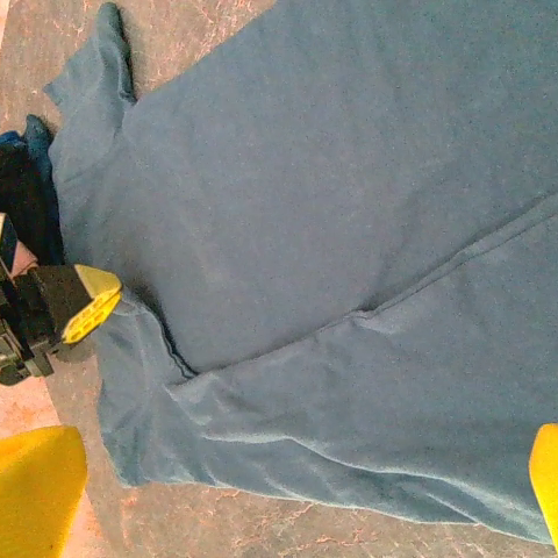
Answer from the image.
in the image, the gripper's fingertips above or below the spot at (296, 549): Above.
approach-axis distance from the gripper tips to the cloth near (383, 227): 16.2cm.
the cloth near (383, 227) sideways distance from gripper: Right: 4.1cm.
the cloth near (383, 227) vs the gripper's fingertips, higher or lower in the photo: Higher.
